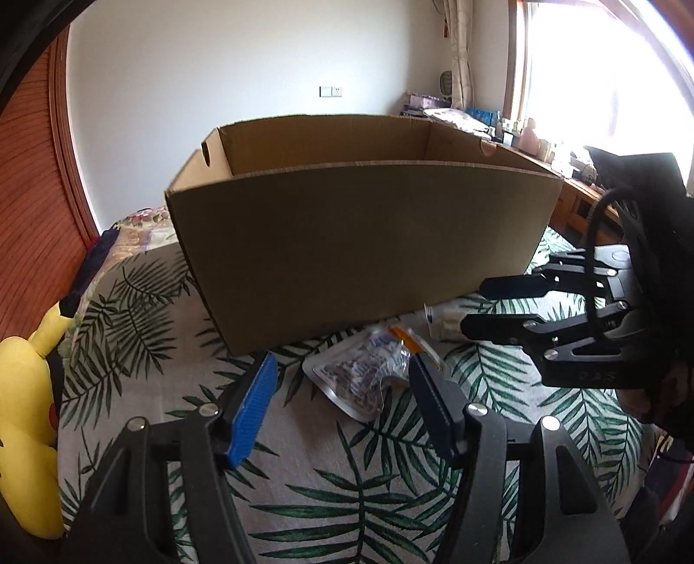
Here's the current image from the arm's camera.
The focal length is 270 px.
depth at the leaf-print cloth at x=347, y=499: 0.109 metres
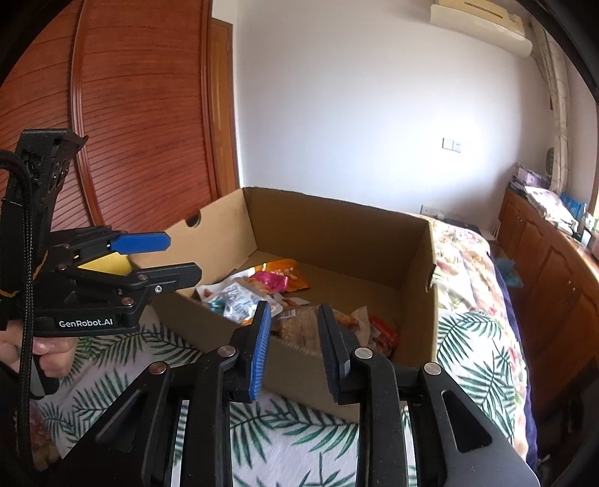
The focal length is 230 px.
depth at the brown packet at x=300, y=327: 0.238 metres
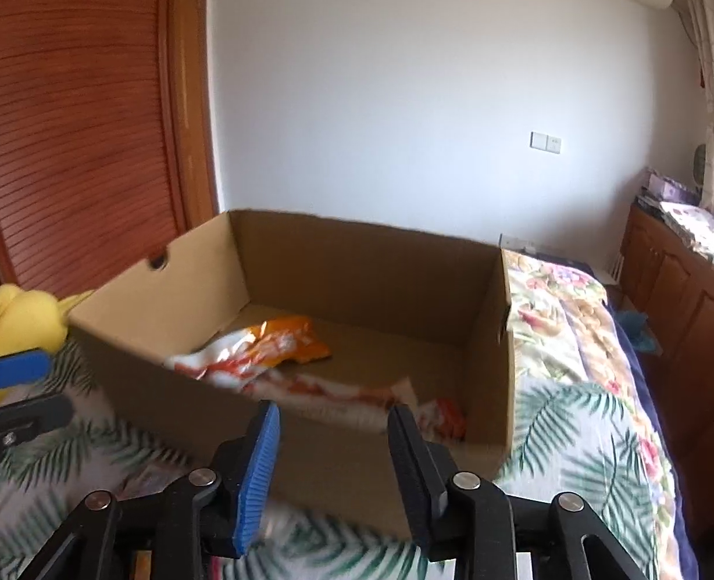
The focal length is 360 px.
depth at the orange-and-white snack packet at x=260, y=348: 0.343 metres
